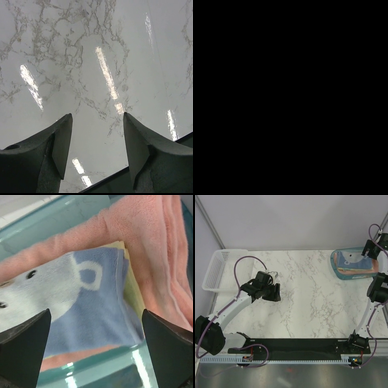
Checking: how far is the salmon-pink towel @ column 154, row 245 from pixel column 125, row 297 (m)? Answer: 0.071 m
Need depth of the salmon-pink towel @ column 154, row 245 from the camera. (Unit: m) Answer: 0.160 m
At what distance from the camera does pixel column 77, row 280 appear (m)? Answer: 0.186 m
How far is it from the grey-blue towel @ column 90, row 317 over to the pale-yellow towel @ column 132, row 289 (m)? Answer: 0.062 m
